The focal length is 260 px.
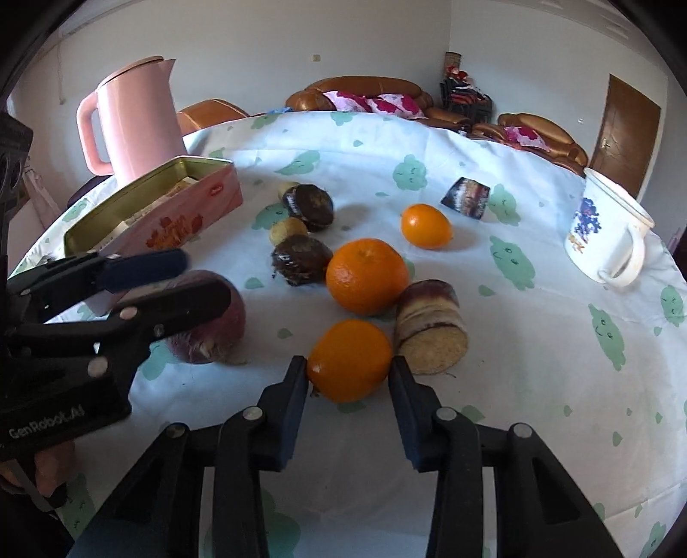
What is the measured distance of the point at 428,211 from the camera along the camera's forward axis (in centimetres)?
18.6

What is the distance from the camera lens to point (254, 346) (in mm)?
142

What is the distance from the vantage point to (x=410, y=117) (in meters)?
2.265

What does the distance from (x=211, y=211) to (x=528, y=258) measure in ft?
0.997

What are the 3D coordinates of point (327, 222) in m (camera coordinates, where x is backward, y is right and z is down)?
(-0.211, -0.016, -0.060)

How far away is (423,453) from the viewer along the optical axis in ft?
0.209

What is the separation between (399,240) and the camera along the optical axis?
0.684 ft

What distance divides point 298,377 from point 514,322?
0.466ft

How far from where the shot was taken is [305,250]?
16.3cm

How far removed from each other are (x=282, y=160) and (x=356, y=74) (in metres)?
3.033

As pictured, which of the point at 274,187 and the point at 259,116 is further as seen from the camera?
the point at 259,116

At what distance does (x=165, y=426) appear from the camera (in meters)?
0.104

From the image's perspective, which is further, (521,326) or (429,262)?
(429,262)

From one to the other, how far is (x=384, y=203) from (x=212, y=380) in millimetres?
217

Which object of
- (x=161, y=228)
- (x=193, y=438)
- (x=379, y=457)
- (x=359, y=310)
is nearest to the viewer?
(x=193, y=438)

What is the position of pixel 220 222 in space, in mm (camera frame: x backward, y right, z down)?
(-233, -125, -73)

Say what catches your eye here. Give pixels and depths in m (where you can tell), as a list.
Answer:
- pink jug [129, 120]
- larger orange [367, 274]: 0.137 m
- white cloth [493, 343]: 0.142 m
- white mug [606, 238]

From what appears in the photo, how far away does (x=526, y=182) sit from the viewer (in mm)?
253
